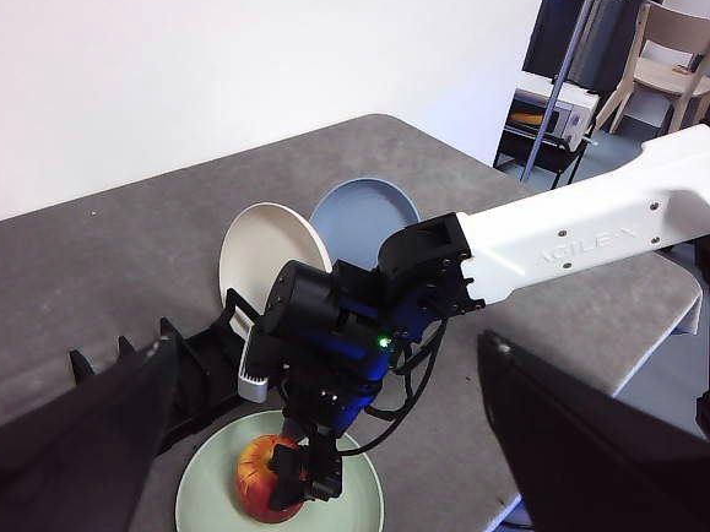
Report the apple at column 260, row 481's offset above or below the gripper's aim line in the gripper's frame.
31.2 cm down
Teleop check — nudging the hand 20 cm forward, would it still be short of the apple at column 260, row 481? Write 1 for yes and 0 for no.
1
How far to the left or right of where the gripper is pointing is the apple at column 260, row 481?
6.1 cm to the left
